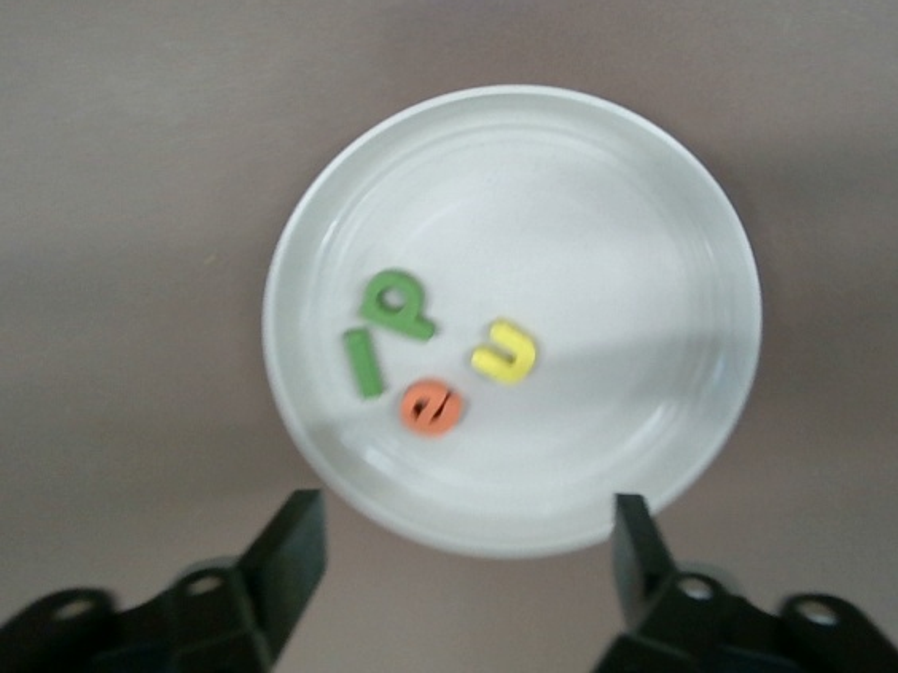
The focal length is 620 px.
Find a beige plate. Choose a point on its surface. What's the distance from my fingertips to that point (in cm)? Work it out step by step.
Where the fingertips would meet: at (472, 517), depth ≈ 16.4 cm
Beige plate: at (605, 260), depth ≈ 26.0 cm
Forward = object depth - fingertip depth = 26.0 - 16.4 = 9.6 cm
Right of the fingertips ≈ 5.0 cm
Down from the fingertips ≈ -7.4 cm
Total distance = √(forward² + right² + down²) = √(9.6² + 5.0² + (-7.4)²) = 13.1 cm
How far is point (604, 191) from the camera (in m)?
0.250
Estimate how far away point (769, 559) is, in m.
0.304
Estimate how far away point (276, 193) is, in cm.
25.8
